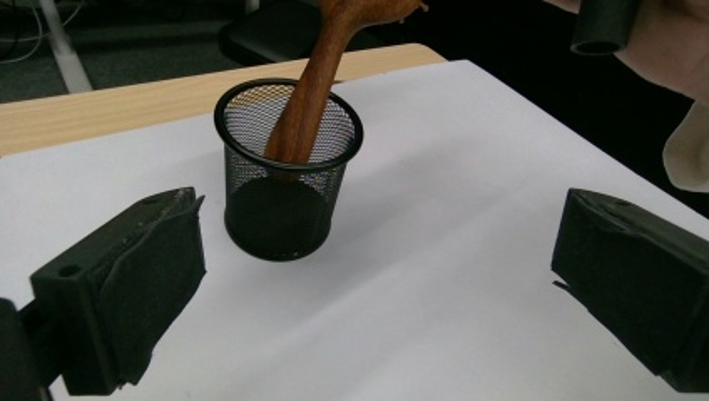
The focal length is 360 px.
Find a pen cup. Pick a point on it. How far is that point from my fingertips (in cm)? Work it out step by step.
Where the fingertips would meet: at (386, 207), depth ≈ 11.2 cm
Pen cup: at (281, 194), depth ≈ 21.4 cm
Forward = object depth - fingertip depth = 21.4 - 11.2 = 10.2 cm
Right of the fingertips ≈ -5.3 cm
Down from the fingertips ≈ -0.6 cm
Distance = √(forward² + right² + down²) = √(10.2² + (-5.3)² + (-0.6)²) = 11.5 cm
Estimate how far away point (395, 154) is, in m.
0.381
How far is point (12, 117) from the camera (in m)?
0.322
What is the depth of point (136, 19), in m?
1.656
